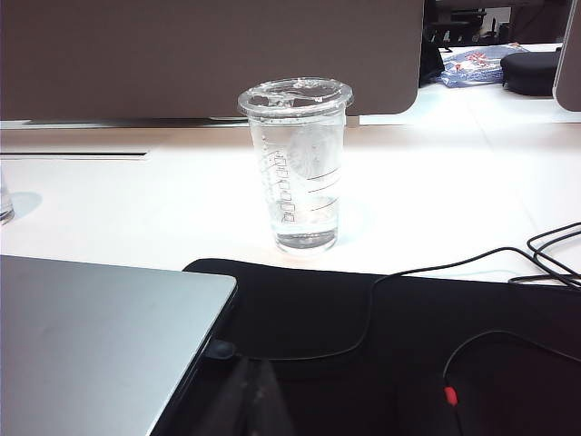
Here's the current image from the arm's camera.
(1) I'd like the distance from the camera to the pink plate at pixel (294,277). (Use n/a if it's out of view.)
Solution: n/a
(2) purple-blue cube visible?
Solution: no
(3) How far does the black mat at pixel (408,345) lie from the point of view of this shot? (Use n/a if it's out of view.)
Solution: I'd say 27.6 cm.
